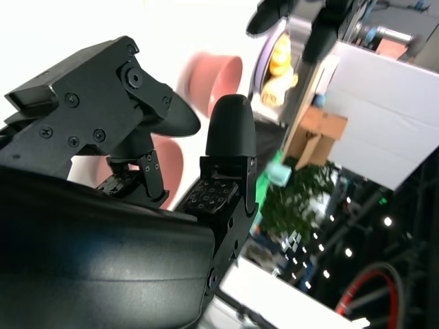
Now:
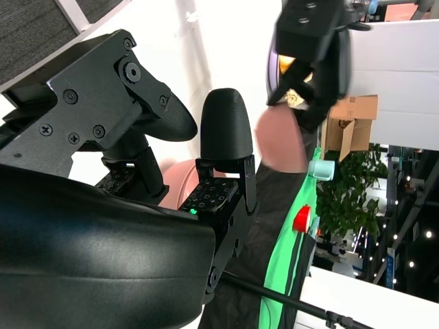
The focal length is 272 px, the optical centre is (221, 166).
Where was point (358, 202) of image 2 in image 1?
[300, 210]
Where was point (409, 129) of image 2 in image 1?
[364, 158]
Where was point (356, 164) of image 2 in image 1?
[309, 175]
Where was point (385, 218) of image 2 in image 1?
[318, 230]
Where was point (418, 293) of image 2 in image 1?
[324, 299]
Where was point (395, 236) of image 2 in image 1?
[321, 248]
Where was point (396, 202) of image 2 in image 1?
[332, 218]
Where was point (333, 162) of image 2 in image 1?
[289, 169]
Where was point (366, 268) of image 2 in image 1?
[288, 268]
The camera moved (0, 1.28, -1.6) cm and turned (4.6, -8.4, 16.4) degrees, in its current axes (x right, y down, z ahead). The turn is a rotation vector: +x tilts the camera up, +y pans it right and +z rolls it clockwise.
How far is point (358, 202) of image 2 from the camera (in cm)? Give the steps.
In image 1: (300, 210)
Lens distortion: small
Without the rotation = (300, 210) rotated by (-4.6, 8.4, -16.4) degrees = (360, 204)
Disparity in x = 360 - 358 = 2 px, too small to triangulate
Depth: about 358.4 cm
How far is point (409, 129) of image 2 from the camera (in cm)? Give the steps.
In image 1: (364, 158)
Lens distortion: small
Without the rotation = (364, 158) rotated by (-4.6, 8.4, -16.4) degrees = (412, 130)
Disparity in x = 412 - 409 = 3 px, too small to triangulate
Depth: about 215.3 cm
